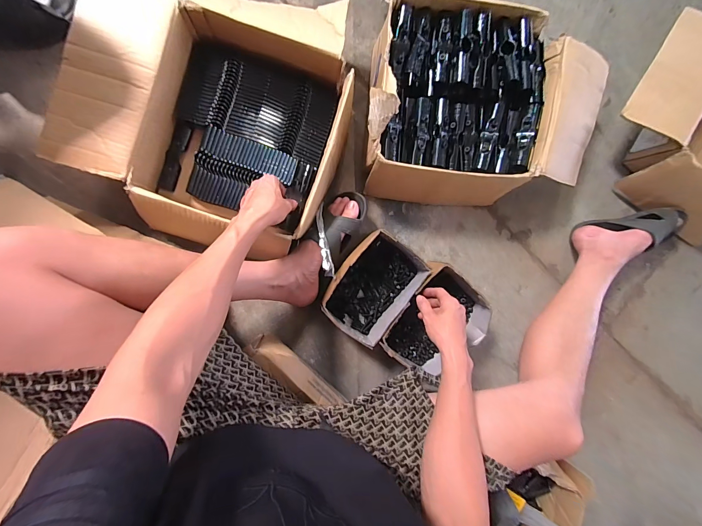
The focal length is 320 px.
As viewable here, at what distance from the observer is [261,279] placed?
56.3 centimetres

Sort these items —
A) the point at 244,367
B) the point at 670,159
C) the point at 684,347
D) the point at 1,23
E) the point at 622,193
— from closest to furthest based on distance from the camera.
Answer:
the point at 244,367 < the point at 1,23 < the point at 670,159 < the point at 622,193 < the point at 684,347

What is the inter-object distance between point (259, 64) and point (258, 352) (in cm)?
52.2

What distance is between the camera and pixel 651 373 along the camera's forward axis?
0.809m

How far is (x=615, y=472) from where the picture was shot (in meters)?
0.835

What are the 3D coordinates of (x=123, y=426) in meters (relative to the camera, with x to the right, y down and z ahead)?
(-0.167, 0.120, 0.238)

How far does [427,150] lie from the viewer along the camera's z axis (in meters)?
0.628

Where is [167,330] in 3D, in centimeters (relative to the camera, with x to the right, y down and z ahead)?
(-18.0, 6.6, 31.7)

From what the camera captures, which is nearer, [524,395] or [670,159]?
[524,395]

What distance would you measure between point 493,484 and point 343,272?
0.411 m

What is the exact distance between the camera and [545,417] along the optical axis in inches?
19.67

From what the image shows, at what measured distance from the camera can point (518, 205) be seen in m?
0.745

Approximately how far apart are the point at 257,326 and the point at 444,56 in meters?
0.645

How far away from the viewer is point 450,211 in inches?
28.70

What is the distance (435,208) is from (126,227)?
624mm

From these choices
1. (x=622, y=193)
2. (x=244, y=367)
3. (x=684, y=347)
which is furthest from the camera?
(x=684, y=347)

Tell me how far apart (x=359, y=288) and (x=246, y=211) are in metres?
0.317

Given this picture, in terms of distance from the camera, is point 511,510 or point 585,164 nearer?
point 511,510

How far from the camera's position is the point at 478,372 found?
2.500 feet

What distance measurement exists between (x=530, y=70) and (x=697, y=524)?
1.218 metres

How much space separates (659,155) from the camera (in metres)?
0.683

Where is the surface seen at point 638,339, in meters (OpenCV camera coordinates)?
(0.718, 0.190, 0.808)

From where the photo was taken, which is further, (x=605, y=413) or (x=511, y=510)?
(x=605, y=413)
